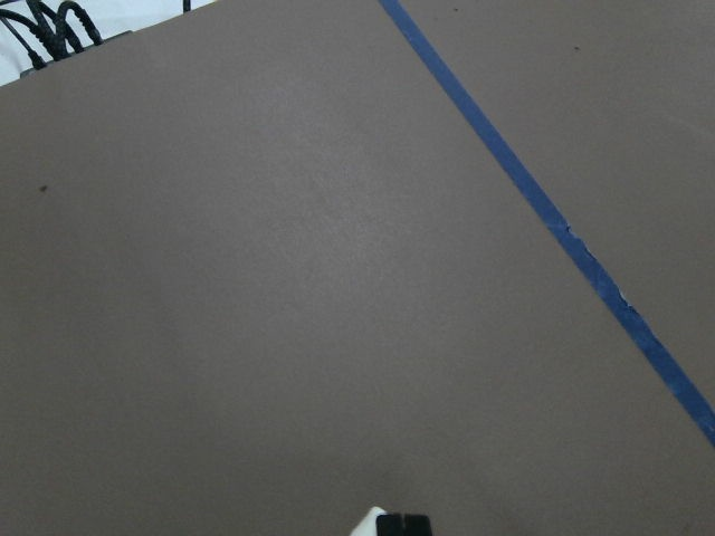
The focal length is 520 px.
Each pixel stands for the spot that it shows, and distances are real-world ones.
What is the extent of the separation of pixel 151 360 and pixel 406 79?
0.643ft

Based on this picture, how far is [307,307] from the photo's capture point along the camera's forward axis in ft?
0.773

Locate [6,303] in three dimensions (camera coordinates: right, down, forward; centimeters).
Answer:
(-16.4, 1.7, 23.9)

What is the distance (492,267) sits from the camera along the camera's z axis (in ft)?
0.793

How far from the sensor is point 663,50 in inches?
11.46

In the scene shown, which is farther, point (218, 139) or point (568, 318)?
point (218, 139)

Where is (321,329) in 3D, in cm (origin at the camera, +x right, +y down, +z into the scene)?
(-1.7, 2.9, 23.1)

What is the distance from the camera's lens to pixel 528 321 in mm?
231

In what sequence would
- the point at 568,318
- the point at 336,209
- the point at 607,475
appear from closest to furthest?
the point at 607,475, the point at 568,318, the point at 336,209

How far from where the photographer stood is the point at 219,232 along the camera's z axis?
252mm

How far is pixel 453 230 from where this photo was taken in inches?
9.82

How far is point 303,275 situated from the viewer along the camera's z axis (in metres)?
0.242

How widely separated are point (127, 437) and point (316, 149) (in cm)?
16.1

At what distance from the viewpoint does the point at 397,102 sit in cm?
28.1

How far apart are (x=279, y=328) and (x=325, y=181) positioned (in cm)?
7.9

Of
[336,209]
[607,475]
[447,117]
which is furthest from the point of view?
[447,117]

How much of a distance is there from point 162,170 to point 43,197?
6.1 cm

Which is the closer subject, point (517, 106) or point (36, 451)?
point (36, 451)

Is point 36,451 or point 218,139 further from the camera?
point 218,139

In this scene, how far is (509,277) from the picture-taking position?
23.9 centimetres

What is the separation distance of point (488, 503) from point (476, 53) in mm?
233

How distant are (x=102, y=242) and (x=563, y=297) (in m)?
0.220

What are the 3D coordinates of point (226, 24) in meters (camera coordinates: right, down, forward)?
(-0.079, -0.144, 0.306)
